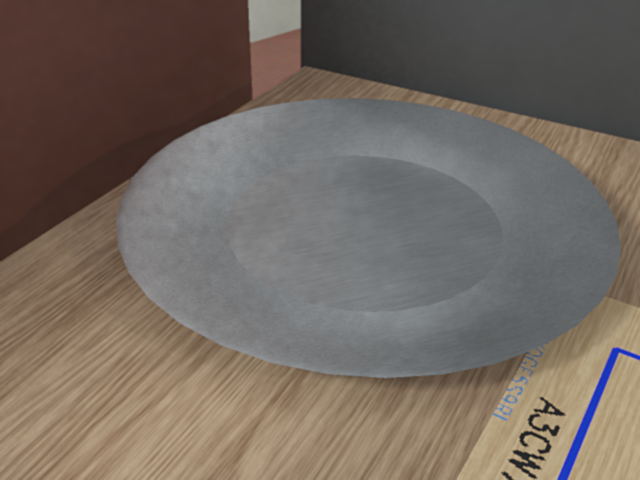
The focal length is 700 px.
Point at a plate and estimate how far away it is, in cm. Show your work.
Location: (368, 237)
Edges: (116, 220), (619, 254)
Span in the image = √((619 - 116)² + (254 - 220)²) = 504 px
Actual span ≈ 24.6 cm
Distance from the camera = focal length · actual span / span in the image = 700 · 24.6 / 504 = 34.2 cm
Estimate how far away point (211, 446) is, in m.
0.264
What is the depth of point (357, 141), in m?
0.449
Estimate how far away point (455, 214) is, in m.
0.388
